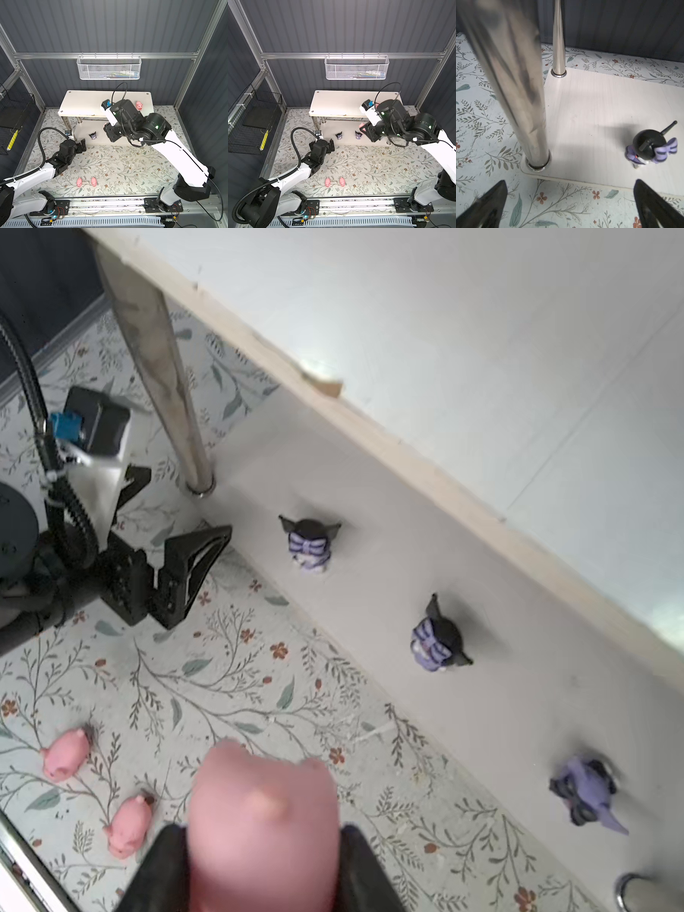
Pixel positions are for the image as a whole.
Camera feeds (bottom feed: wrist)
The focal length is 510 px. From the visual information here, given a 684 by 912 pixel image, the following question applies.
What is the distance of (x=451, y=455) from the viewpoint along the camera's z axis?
17.8cm

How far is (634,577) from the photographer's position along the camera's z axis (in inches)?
6.54

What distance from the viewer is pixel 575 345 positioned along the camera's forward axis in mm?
197

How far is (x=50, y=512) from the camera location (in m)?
0.298

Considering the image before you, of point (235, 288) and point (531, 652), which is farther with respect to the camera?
point (531, 652)

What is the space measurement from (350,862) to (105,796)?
44.9 centimetres

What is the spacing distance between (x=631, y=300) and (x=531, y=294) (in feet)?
0.114

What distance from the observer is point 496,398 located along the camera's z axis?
18.7 centimetres

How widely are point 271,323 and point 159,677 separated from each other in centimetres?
37.8

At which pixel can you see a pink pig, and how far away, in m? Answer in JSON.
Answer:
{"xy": [263, 794], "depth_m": 0.079}

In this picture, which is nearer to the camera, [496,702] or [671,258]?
[671,258]

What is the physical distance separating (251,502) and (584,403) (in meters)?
0.341

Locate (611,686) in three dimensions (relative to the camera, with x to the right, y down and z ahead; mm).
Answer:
(207, 85, 447)

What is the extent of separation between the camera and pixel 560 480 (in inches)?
6.95

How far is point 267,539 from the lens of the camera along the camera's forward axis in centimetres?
47.1

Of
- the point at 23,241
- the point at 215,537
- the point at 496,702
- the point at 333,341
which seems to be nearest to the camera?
the point at 333,341

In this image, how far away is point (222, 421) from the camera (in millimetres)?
588

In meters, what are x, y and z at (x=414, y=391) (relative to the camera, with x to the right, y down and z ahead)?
(0.024, -0.059, 0.186)
